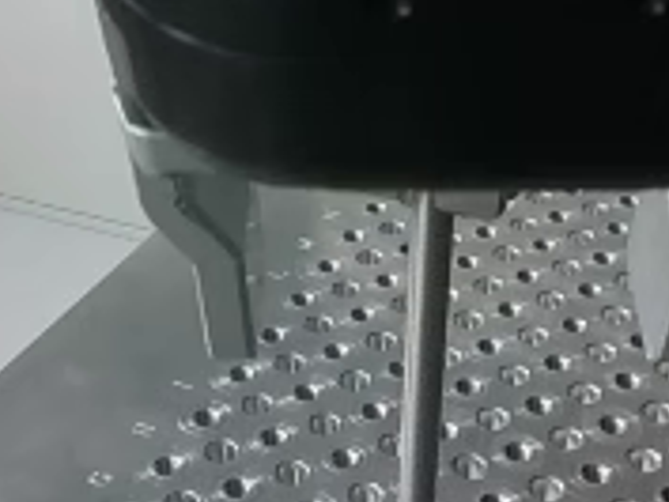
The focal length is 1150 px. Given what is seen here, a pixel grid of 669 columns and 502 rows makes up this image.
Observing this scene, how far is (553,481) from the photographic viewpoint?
0.289m

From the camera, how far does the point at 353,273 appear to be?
36.6cm

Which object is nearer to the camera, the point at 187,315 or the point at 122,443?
the point at 122,443

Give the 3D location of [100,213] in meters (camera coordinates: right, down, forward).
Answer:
(-0.337, -0.054, 1.662)

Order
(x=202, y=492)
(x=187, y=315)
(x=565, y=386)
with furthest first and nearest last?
(x=187, y=315) → (x=565, y=386) → (x=202, y=492)

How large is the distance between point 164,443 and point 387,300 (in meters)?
0.089

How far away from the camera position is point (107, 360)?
32.7cm

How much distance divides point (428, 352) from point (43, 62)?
1416 millimetres

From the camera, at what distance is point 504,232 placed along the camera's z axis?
15.18 inches

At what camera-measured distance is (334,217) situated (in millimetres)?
394

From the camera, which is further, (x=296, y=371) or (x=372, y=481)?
(x=296, y=371)

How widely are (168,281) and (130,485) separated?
9.0 centimetres

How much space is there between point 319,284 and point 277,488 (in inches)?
3.56

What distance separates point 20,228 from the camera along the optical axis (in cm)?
168.3

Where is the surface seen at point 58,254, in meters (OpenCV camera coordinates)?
(-0.388, 0.005, 1.626)

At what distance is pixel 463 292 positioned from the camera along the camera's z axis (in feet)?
1.172

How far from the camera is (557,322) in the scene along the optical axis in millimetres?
344
